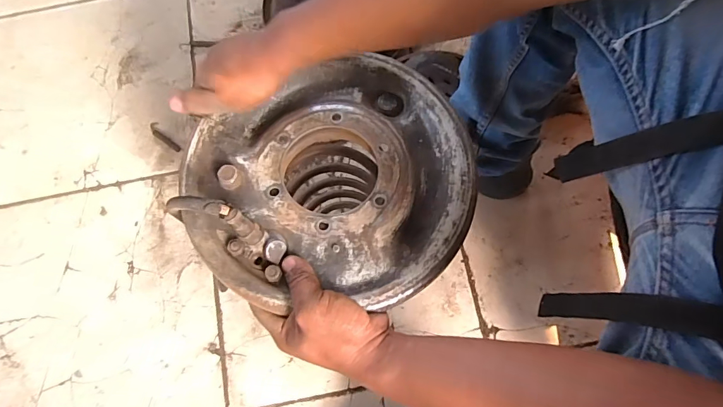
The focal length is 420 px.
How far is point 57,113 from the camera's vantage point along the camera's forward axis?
0.767 metres

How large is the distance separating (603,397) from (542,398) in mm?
35

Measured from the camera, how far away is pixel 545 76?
1.567ft

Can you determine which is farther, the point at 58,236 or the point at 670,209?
the point at 58,236

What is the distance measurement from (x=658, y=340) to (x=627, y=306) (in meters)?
0.032

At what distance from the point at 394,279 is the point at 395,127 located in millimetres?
158

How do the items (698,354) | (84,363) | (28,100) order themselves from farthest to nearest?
(28,100) > (84,363) > (698,354)

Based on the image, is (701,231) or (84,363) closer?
(701,231)

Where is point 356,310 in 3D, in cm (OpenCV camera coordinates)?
(-0.4, 8.3, 32.5)

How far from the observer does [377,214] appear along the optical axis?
387 millimetres

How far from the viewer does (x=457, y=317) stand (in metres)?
0.657

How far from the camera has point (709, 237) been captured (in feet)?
1.041

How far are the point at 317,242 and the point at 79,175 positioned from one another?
0.586m

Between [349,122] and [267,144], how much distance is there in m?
0.084

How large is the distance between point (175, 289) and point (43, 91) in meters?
0.466

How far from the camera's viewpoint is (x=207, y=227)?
1.210 feet

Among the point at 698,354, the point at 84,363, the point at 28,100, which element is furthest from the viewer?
the point at 28,100

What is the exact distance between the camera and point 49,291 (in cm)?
68.7

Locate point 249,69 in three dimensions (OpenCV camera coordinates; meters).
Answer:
(-0.100, -0.121, 0.375)

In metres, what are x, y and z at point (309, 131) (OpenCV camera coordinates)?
(-0.051, -0.072, 0.415)

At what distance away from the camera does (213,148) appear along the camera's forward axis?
1.321 feet

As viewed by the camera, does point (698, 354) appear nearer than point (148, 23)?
Yes

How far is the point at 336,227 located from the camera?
1.250 ft
